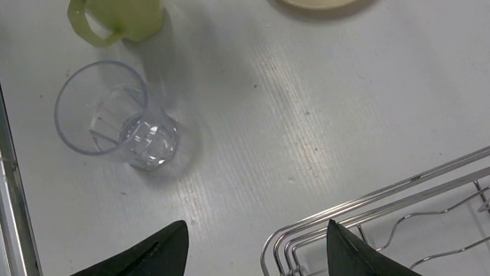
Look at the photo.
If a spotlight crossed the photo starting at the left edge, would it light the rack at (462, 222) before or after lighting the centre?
after

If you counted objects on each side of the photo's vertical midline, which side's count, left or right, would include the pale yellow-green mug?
left

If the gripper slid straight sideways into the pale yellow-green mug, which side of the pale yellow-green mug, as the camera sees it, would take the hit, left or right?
right

